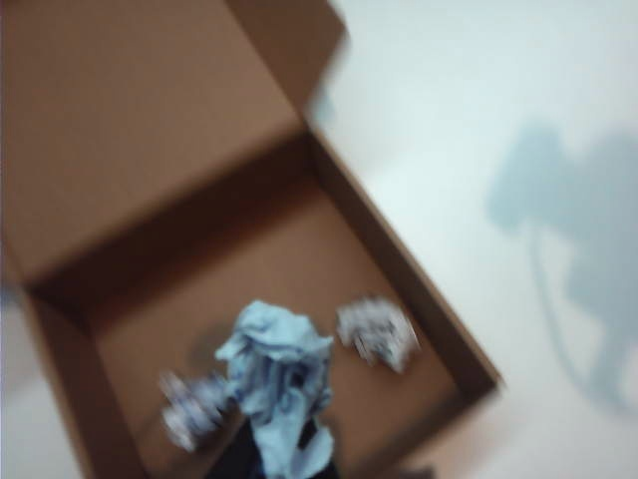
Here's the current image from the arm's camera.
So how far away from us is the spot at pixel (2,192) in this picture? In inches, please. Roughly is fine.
Roughly 11 in

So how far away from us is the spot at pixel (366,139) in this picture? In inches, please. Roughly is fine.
Roughly 14 in

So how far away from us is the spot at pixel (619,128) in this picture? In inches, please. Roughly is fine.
Roughly 14 in

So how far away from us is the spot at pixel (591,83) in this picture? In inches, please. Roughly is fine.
Roughly 14 in

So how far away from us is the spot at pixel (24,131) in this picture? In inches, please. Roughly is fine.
Roughly 11 in

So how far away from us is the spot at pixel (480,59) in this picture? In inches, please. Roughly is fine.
Roughly 15 in

